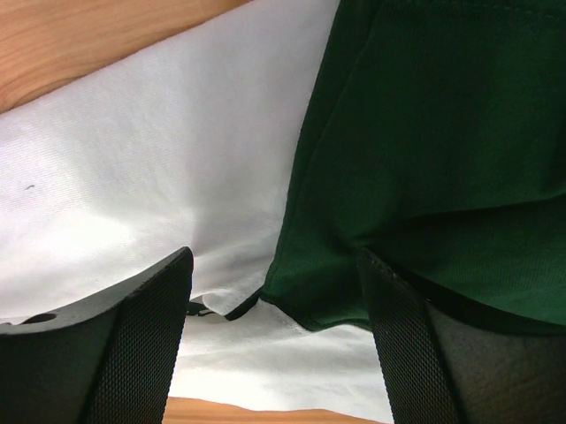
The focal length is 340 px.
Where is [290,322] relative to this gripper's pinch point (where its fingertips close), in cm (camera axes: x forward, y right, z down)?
(1.4, 0.7, 3.3)

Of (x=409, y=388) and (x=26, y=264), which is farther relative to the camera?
(x=26, y=264)

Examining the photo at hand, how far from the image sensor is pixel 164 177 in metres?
0.138

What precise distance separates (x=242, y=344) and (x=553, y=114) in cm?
15.7

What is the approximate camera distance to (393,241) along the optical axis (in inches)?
5.08

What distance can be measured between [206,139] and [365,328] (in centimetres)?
11.3

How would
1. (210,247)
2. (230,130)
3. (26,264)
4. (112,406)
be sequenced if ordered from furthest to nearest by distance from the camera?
(26,264) → (210,247) → (230,130) → (112,406)

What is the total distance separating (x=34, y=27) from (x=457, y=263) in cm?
16.9

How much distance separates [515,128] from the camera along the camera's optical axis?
0.095 metres

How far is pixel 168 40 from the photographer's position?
0.110 metres

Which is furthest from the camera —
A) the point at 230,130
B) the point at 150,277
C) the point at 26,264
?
the point at 26,264

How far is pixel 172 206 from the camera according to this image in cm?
14.6

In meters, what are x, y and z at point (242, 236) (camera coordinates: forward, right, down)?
(0.152, -0.016, 0.011)

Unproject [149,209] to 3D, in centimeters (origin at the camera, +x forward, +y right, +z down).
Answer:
(14.8, -5.6, 0.0)

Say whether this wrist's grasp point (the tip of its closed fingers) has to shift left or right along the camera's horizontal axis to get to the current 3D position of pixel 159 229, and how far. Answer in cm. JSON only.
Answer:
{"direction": "left", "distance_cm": 5.3}

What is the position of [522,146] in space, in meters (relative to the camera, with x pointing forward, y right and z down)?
(0.097, 0.069, -0.018)

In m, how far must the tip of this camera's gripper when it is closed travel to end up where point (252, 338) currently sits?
0.051

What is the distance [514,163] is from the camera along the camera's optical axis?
10.0 cm

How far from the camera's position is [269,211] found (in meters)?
0.143

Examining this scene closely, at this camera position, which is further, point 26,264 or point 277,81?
point 26,264

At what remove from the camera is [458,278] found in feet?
0.411

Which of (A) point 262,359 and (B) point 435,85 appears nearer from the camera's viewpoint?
(B) point 435,85

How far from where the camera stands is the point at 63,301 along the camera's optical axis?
19.8cm

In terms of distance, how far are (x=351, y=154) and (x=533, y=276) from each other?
0.078 metres

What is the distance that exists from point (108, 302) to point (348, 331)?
116 millimetres

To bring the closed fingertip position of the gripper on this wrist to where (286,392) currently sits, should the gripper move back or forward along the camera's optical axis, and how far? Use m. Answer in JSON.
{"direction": "forward", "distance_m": 0.049}

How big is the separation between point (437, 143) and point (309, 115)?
0.040 m
